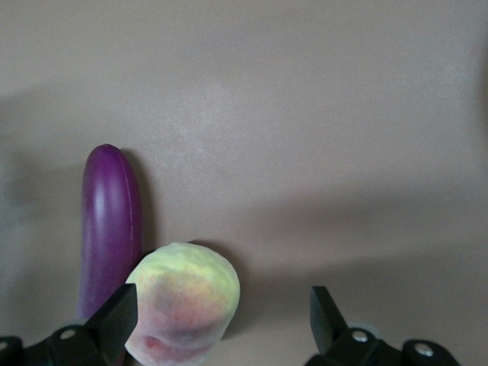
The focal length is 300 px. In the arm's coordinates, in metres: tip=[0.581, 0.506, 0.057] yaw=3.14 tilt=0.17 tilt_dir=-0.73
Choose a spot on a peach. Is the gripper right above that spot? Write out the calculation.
Peach: pixel (188, 290)
Where the gripper would land: (232, 280)
Error right in the picture ≈ -0.021 m
Error up in the picture ≈ 0.001 m
Picture right, in the arm's axes = (cos(yaw), sin(yaw)) = (cos(3.14), sin(3.14)) = (-1.000, 0.002)
Picture up, in the arm's axes = (-sin(yaw), cos(yaw)) = (-0.002, -1.000)
Move = error right * picture right + error up * picture up = -0.021 * (-1.000, 0.002) + 0.001 * (-0.002, -1.000) = (0.021, -0.001) m
Goal = tip + move = (0.581, 0.506) + (0.021, -0.001) = (0.602, 0.505) m
Distance to move = sqrt(0.021^2 + (-0.001)^2) = 0.021 m
Lined up (within 0.02 m)? 0.021 >= 0.02, so no
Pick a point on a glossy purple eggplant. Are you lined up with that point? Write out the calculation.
Glossy purple eggplant: pixel (112, 220)
Where the gripper would land: (232, 280)
Error right in the picture ≈ -0.082 m
Error up in the picture ≈ 0.036 m
Picture right, in the arm's axes = (cos(yaw), sin(yaw)) = (cos(3.14), sin(3.14)) = (-1.000, 0.002)
Picture up, in the arm's axes = (-sin(yaw), cos(yaw)) = (-0.002, -1.000)
Move = error right * picture right + error up * picture up = -0.082 * (-1.000, 0.002) + 0.036 * (-0.002, -1.000) = (0.082, -0.036) m
Goal = tip + move = (0.581, 0.506) + (0.082, -0.036) = (0.663, 0.470) m
Distance to move = sqrt(0.082^2 + (-0.036)^2) = 0.090 m
Lined up (within 0.02 m)? 0.090 >= 0.02, so no
